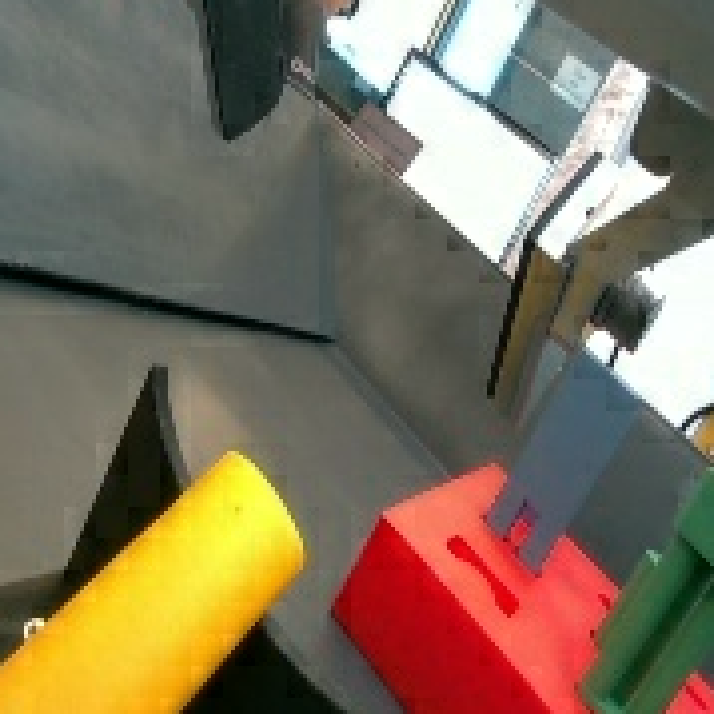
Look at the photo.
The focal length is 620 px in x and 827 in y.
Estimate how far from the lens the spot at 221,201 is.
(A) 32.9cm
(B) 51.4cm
B
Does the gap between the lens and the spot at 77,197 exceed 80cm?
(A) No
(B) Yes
A
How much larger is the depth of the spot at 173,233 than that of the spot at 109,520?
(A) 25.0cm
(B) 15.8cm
A
